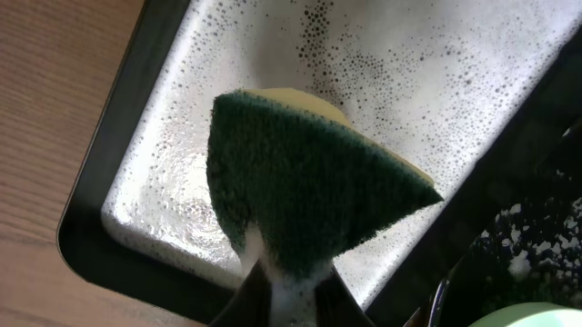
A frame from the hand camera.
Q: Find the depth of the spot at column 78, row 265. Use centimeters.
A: 14.7 cm.
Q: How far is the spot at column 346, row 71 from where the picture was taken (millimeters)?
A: 157 mm.
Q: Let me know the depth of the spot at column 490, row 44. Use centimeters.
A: 15.6 cm.
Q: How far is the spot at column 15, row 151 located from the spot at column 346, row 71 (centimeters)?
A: 19.2 cm.
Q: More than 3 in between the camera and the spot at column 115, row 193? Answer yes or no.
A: Yes.
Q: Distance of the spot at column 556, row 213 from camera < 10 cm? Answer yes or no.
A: No.
